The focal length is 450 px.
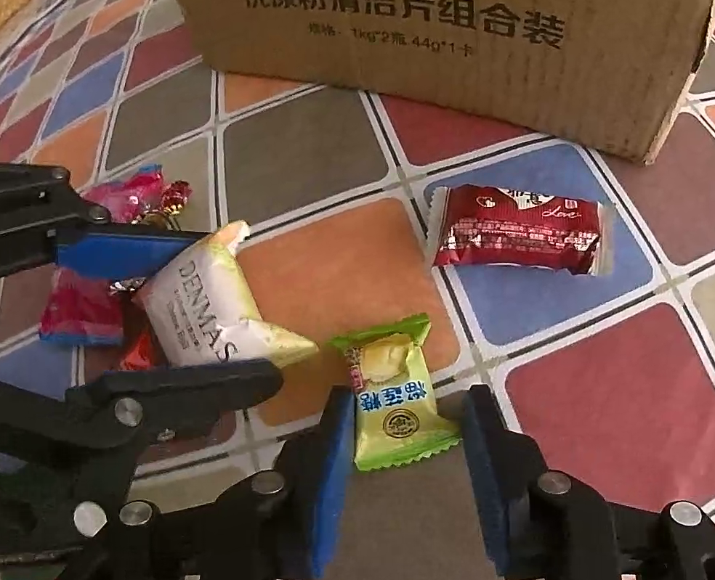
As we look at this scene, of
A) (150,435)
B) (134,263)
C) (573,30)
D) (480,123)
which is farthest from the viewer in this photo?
(480,123)

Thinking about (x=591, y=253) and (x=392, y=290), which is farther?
(x=392, y=290)

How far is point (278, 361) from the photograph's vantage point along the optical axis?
0.128 m

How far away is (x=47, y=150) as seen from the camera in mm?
239

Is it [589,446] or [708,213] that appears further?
[708,213]

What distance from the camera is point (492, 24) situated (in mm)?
126

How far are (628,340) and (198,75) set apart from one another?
254 mm

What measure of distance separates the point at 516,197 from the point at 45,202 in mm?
153

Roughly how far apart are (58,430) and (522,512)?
9.1cm

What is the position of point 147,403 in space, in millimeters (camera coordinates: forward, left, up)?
(95, 50, -26)

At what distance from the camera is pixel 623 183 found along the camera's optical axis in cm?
14.8

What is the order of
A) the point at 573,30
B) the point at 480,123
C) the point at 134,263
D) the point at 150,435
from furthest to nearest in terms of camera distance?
the point at 480,123 > the point at 134,263 > the point at 573,30 > the point at 150,435

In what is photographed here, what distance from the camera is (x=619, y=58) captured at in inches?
4.38

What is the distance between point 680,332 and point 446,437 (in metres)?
0.086

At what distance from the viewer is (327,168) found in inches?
6.92

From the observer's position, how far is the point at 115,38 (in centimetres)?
29.6

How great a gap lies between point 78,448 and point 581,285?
14.8 centimetres

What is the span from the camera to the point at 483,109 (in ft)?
0.545

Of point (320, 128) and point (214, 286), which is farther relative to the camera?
point (320, 128)

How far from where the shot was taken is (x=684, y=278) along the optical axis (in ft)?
0.415

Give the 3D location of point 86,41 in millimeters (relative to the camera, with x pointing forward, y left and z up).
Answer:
(317, 264, 228)

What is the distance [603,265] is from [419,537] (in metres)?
0.098

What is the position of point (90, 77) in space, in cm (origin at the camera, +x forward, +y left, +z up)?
(27.2, 21.1, 15.9)
